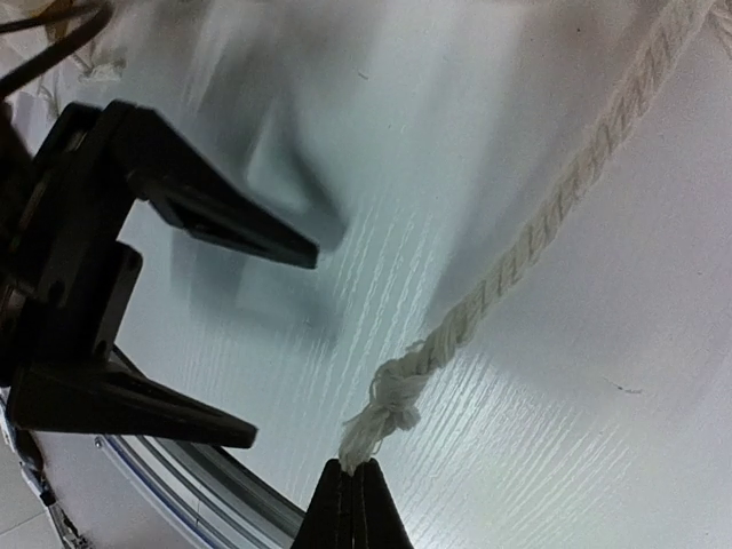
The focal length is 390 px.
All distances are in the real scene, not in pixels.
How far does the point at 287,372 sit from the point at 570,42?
6.86 inches

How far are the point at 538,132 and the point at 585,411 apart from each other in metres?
0.10

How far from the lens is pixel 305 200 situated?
0.15 metres

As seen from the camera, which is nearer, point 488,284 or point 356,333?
point 488,284

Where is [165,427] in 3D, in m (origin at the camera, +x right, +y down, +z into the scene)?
(-0.059, 0.046, 0.104)

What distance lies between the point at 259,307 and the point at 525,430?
0.12 m

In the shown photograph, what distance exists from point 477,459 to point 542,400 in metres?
0.04

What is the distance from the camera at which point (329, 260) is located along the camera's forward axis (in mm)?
154

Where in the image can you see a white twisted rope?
(538, 219)

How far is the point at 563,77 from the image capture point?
0.10 meters

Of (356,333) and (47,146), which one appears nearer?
(47,146)

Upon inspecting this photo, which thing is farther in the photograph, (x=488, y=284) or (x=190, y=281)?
(x=190, y=281)

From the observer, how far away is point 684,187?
0.302 ft

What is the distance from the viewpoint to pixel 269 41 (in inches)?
5.90

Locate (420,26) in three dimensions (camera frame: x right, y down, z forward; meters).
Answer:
(0.022, -0.089, 0.121)

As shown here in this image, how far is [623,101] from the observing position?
0.315 ft

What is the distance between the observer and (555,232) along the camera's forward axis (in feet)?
0.37

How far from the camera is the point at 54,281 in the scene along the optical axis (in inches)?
3.76
